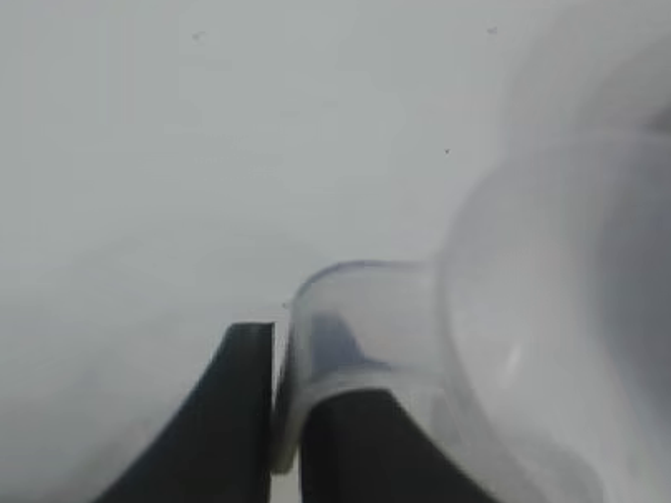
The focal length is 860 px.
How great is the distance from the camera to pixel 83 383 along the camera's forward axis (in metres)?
0.205

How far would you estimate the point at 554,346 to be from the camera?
0.215 meters

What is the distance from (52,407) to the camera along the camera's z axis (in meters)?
0.200

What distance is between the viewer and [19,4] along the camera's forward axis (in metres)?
0.293

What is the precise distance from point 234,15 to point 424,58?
0.068 m

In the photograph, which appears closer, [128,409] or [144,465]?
[144,465]

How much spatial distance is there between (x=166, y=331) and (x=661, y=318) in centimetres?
12.3

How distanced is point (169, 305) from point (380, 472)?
144 millimetres

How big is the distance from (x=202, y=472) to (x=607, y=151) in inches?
7.99

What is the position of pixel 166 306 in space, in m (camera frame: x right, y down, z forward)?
(-0.043, 0.014, 0.219)

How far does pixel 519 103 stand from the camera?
0.879ft

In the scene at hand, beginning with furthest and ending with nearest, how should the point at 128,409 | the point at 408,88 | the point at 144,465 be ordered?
the point at 408,88
the point at 128,409
the point at 144,465

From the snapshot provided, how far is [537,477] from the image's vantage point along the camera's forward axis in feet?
0.644

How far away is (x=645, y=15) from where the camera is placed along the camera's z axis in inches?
11.68

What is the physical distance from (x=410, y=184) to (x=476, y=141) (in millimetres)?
27

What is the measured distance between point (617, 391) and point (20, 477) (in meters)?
0.137

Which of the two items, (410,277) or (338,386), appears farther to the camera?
(410,277)

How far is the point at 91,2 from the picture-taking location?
295mm

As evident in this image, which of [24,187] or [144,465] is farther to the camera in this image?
[24,187]

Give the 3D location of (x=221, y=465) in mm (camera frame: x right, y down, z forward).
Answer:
(-11, 20, 84)

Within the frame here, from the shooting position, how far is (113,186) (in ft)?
0.798

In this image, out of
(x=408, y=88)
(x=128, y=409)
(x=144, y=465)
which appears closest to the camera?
(x=144, y=465)

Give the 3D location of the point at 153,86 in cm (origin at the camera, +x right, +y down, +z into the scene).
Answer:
(-5.8, -5.3, 26.9)
